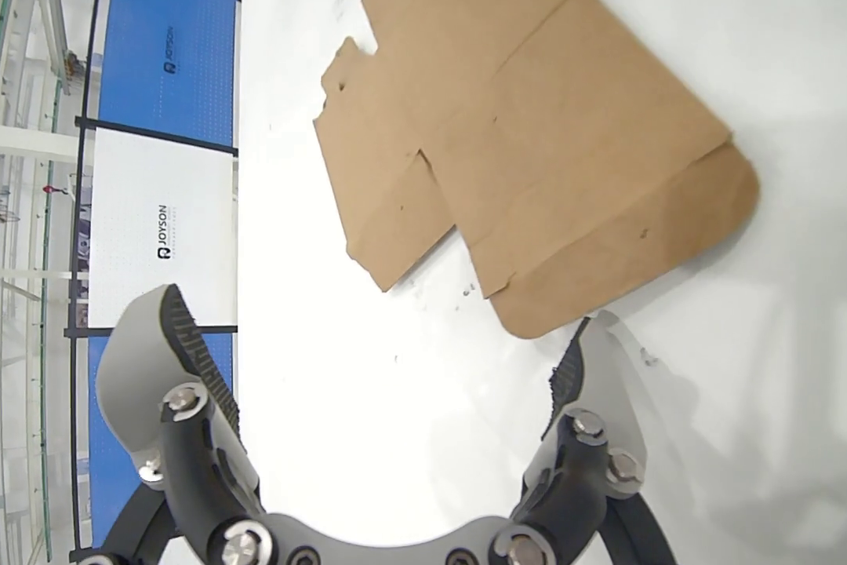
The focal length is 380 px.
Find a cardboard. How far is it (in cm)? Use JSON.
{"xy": [504, 112], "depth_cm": 14.3}
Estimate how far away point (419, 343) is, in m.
0.195
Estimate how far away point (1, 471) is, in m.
3.833
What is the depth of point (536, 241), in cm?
12.8
